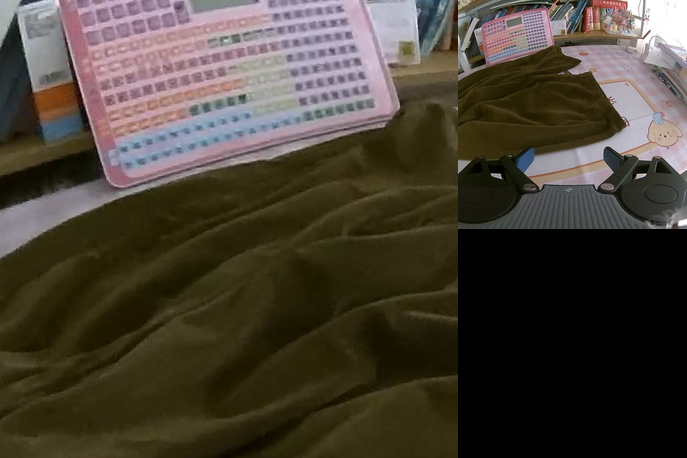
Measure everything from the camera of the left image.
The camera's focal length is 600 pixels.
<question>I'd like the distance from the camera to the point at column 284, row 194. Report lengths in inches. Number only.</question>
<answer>17.3</answer>
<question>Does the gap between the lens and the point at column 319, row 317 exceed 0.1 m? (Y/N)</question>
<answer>Y</answer>
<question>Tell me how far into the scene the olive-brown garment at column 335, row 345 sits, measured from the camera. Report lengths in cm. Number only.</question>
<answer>26.4</answer>
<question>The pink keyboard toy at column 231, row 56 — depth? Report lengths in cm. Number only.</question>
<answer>57.4</answer>
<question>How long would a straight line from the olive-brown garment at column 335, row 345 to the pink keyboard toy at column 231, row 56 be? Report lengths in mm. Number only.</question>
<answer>384</answer>
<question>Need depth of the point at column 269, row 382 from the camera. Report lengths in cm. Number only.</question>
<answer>26.0</answer>
